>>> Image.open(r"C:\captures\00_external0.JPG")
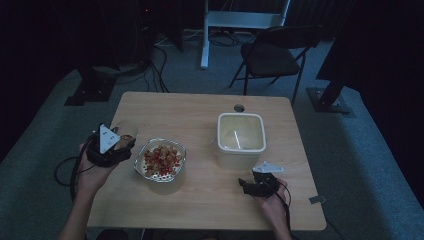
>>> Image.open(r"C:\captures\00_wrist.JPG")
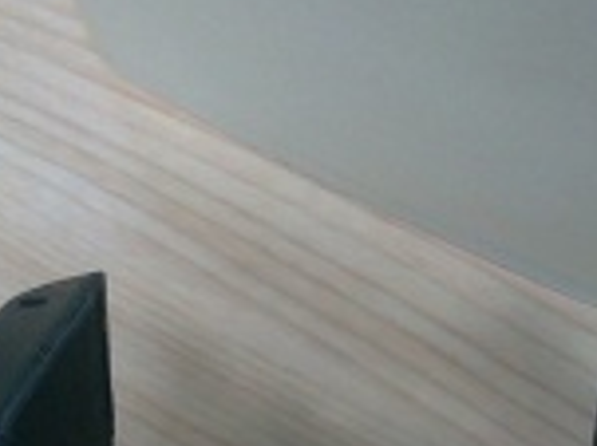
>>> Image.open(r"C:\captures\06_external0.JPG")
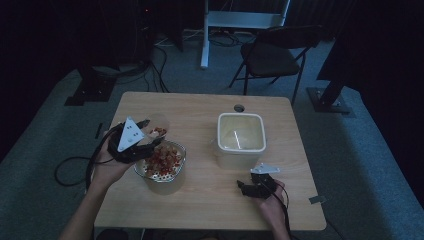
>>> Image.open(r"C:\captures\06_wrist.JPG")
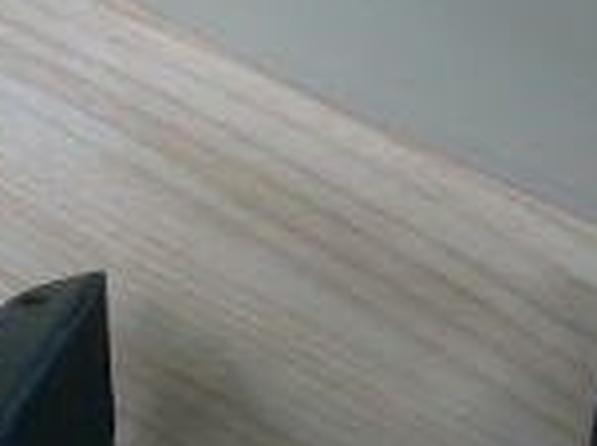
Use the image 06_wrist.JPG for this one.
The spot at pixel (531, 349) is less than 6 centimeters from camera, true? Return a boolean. false
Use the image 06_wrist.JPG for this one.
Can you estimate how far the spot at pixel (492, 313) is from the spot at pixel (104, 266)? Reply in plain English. I'd say 5.6 centimeters.
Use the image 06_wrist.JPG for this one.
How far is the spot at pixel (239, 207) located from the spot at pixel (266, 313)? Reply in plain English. Somewhere around 1.8 centimeters.
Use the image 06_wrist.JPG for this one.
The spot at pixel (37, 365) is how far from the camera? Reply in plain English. It's roughly 7.3 centimeters from the lens.
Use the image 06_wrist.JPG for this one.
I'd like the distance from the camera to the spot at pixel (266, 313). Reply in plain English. Roughly 12.0 centimeters from the viewpoint.
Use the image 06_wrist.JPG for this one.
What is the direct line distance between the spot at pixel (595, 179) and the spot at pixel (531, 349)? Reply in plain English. roughly 2.4 centimeters
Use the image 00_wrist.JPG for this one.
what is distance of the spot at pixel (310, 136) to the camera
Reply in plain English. The camera is 14.7 centimeters from the spot at pixel (310, 136).
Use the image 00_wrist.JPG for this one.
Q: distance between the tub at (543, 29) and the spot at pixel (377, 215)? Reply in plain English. approx 5.5 centimeters
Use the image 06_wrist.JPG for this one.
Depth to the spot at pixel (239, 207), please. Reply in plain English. Its depth is about 12.9 centimeters.
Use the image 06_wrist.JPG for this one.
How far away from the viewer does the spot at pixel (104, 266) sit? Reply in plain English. That's 12.5 centimeters.
